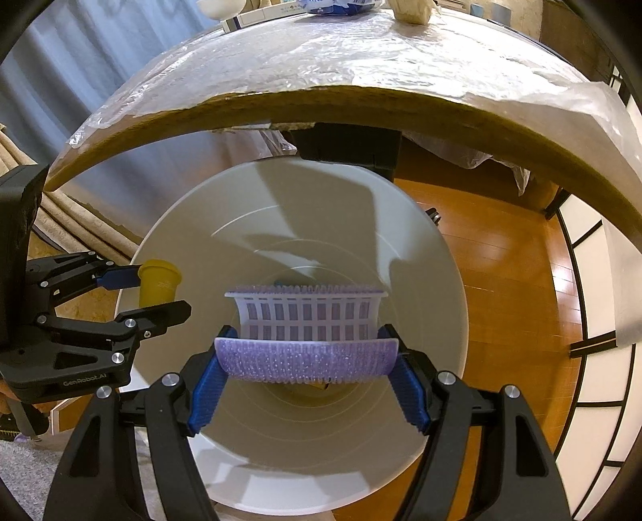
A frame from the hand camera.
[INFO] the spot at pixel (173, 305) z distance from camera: 14.5 cm
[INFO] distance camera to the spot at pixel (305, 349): 9.1 cm
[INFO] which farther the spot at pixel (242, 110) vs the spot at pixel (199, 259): the spot at pixel (199, 259)
